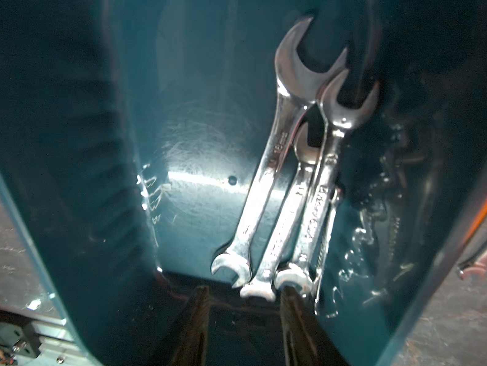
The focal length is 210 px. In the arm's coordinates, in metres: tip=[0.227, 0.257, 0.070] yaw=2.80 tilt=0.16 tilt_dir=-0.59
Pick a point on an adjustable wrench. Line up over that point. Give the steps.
Adjustable wrench: pixel (259, 288)
Spot straight below the gripper: (256, 223)
Offset right in the picture ≈ 0.005 m
Offset up in the picture ≈ -0.058 m
Picture right, in the arm's axes = (cos(yaw), sin(yaw)) = (cos(2.80), sin(2.80)) = (-0.942, 0.335)
Picture up, in the arm's axes = (-sin(yaw), cos(yaw)) = (-0.335, -0.942)
Move = offset right · picture right + offset up · picture up = 0.005 · (-0.942, 0.335) + (-0.058) · (-0.335, -0.942) = (0.015, 0.056) m
Target = tip + move = (0.227, 0.257) + (0.015, 0.056) = (0.242, 0.313) m
Distance to move = √(0.015² + 0.056²) = 0.058 m
Lined up before the move (within 0.02 m)? 0.058 ≥ 0.02, so no
